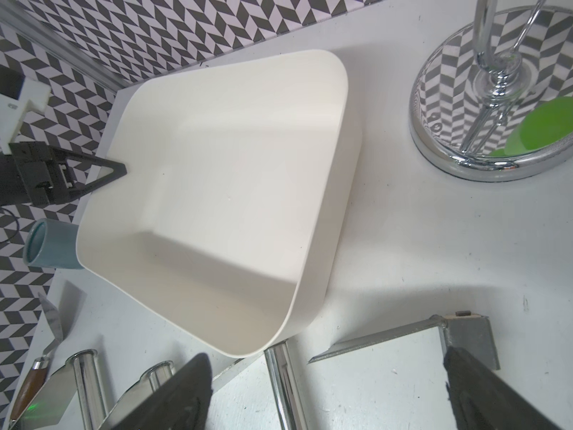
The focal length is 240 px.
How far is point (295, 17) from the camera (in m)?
0.36
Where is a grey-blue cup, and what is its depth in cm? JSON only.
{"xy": [51, 239], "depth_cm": 39.7}
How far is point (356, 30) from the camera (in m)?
0.31
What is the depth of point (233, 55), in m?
0.41
